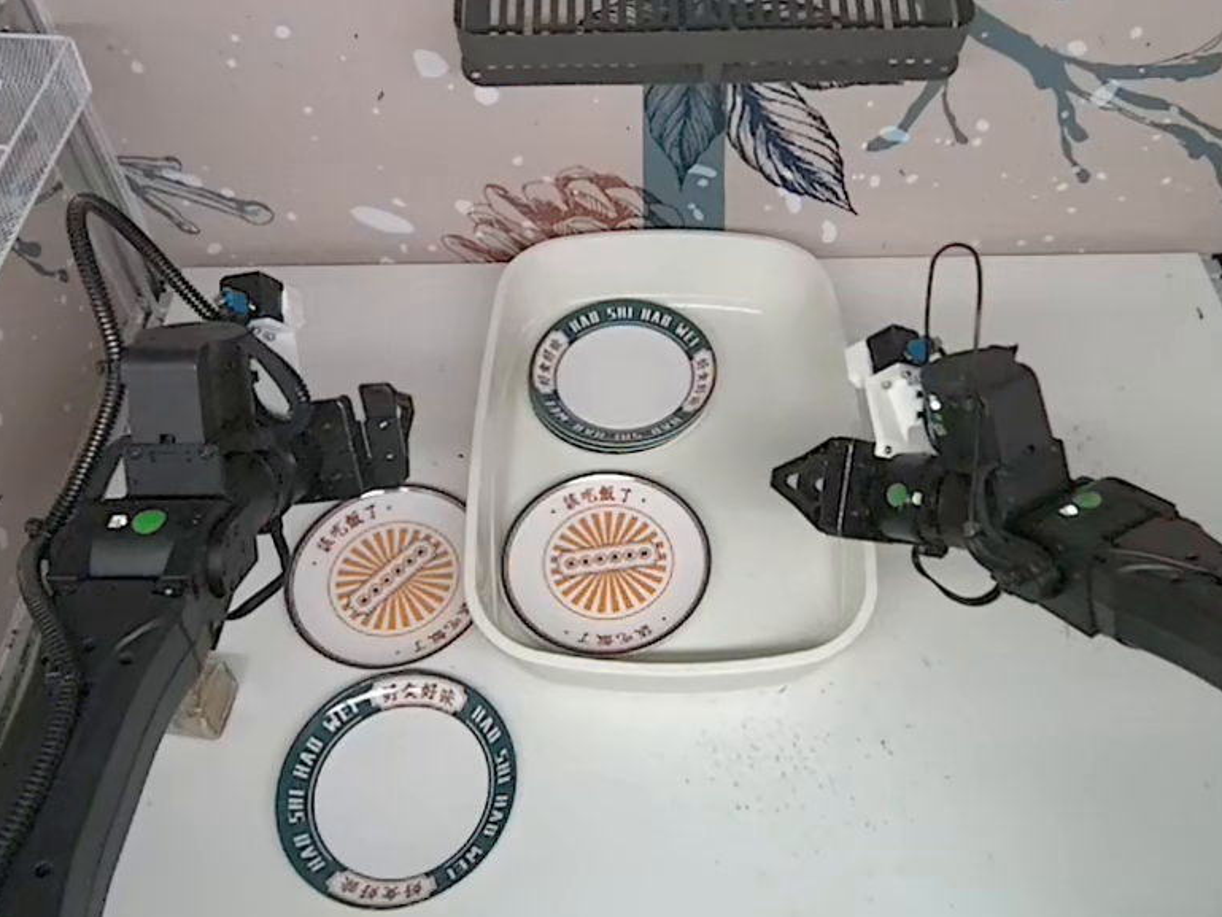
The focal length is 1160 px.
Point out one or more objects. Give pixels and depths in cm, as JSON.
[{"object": "green hao shi plate", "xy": [396, 790], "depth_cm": 87.6}]
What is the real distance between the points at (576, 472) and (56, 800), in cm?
62.6
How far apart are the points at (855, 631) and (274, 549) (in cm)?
43.0
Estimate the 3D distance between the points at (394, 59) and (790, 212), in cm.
43.5
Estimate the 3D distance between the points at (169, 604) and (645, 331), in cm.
68.6
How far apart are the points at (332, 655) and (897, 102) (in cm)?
72.8
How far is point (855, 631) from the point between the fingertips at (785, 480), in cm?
12.7
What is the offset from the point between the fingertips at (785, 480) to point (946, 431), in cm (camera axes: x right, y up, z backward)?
7.5, 4.6, 16.9
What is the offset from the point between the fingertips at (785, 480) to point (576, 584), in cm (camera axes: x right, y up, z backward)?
-16.3, -9.8, -11.4
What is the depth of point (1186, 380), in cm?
114.9
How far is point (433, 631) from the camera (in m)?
0.968
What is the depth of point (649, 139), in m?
1.163
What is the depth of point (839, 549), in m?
0.985
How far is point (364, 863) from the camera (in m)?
0.843
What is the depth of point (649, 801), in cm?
88.7
